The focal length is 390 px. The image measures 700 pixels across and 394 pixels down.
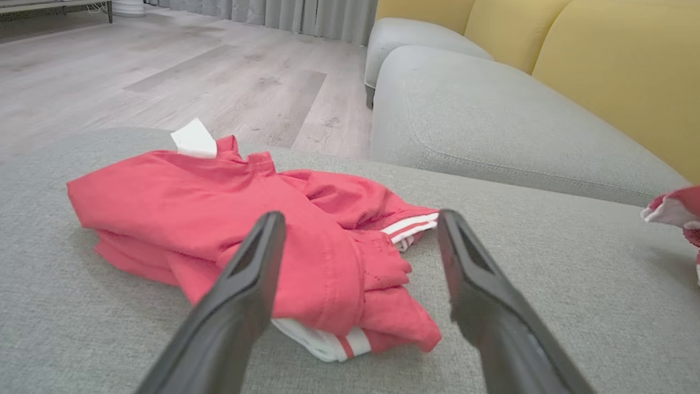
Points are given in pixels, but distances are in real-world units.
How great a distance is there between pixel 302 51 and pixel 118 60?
125.8 centimetres

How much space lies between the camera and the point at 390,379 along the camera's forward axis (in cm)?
19.1

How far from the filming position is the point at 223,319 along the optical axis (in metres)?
0.070

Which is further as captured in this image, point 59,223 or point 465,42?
point 465,42

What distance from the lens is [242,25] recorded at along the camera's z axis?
3.239 m

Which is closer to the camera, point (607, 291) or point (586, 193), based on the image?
point (607, 291)

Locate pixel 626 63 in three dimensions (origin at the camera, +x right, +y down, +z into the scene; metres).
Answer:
(0.731, -0.352, 0.989)

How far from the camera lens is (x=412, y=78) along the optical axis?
99.1 cm

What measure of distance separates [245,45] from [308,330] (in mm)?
2722

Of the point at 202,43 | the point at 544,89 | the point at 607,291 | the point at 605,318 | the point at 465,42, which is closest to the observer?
the point at 605,318

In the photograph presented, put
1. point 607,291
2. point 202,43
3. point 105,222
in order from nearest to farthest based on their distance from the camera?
1. point 105,222
2. point 607,291
3. point 202,43

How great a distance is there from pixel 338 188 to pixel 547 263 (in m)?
0.168

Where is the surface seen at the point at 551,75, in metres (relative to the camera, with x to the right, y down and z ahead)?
(0.727, -0.439, 1.374)

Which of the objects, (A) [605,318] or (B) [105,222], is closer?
(B) [105,222]

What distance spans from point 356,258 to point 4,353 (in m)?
0.170

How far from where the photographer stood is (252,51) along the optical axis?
8.077 feet

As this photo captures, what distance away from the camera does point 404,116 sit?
2.479 feet

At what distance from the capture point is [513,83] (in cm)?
105.7

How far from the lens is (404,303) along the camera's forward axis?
0.197m

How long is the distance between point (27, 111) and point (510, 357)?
1578 millimetres

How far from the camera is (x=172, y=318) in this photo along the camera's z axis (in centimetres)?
20.4

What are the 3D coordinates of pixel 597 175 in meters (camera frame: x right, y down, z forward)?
(0.402, -0.036, 0.618)

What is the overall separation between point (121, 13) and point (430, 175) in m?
3.133
